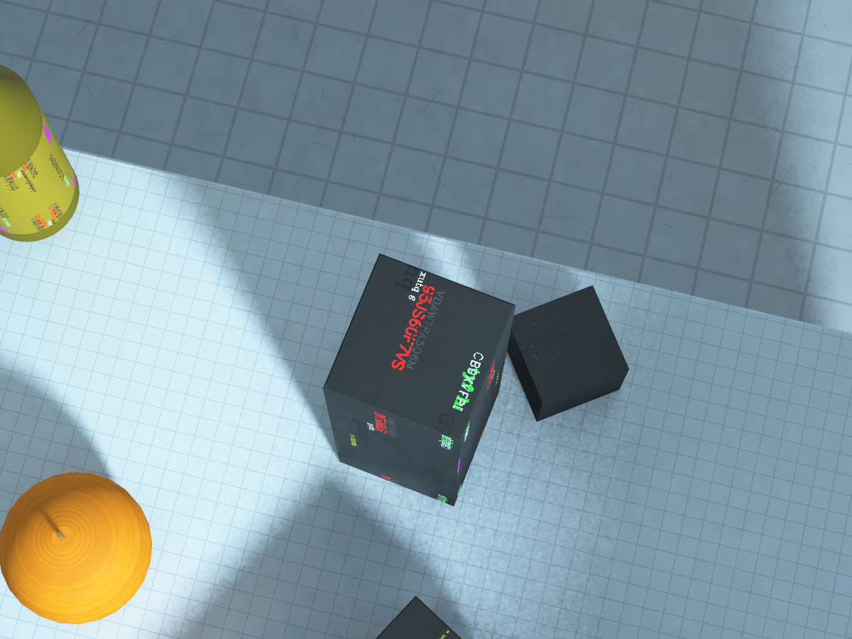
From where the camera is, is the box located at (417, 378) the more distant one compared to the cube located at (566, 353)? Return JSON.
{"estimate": false}
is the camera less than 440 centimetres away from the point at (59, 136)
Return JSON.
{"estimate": true}
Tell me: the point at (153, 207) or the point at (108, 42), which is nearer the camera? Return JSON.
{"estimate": "point at (153, 207)"}
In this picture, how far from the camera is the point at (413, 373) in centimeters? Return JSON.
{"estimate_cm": 87.1}
